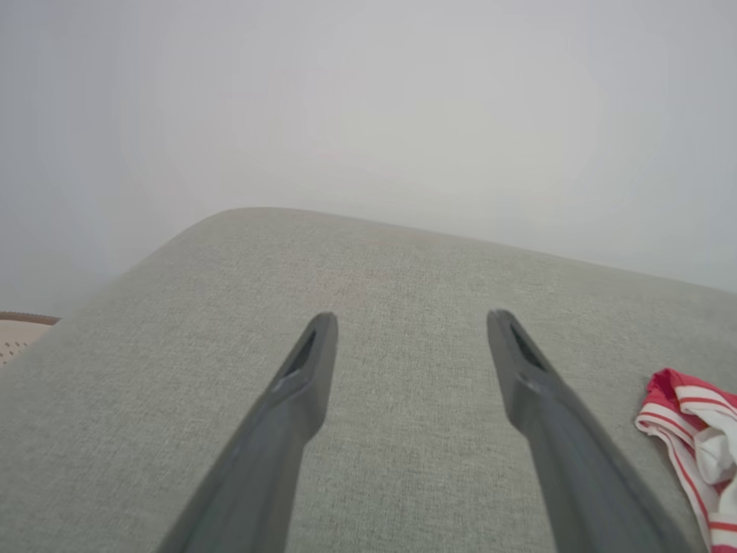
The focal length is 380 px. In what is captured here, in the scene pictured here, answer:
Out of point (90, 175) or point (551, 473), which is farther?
point (90, 175)

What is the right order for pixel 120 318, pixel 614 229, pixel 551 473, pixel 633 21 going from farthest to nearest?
pixel 614 229 > pixel 633 21 > pixel 120 318 > pixel 551 473

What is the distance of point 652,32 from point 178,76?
2.218ft

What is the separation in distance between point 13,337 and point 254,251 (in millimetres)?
554

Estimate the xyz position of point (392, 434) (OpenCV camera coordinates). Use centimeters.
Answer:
(1.5, 9.4, 22.9)

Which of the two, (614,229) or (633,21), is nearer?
(633,21)

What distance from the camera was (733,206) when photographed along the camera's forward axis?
1.733ft

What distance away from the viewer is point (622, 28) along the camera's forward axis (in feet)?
1.455

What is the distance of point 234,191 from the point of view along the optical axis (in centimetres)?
67.9

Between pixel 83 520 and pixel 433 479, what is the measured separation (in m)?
0.172

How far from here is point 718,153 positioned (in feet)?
1.624

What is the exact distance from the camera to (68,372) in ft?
0.883

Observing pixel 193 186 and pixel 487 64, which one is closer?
pixel 487 64

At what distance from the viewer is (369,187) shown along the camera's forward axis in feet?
2.064

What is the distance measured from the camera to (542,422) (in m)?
0.070

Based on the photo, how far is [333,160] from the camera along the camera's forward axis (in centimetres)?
61.7

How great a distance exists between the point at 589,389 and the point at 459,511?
0.438 ft

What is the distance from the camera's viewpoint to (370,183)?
62.6 cm

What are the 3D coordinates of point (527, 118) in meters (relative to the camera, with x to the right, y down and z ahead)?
(0.232, -0.232, 0.527)

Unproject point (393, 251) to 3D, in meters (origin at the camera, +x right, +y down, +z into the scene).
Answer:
(0.028, -0.027, 0.418)

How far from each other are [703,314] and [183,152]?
30.03 inches

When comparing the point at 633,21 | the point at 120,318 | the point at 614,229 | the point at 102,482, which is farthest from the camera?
the point at 614,229

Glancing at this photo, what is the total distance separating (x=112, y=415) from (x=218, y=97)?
0.515 m
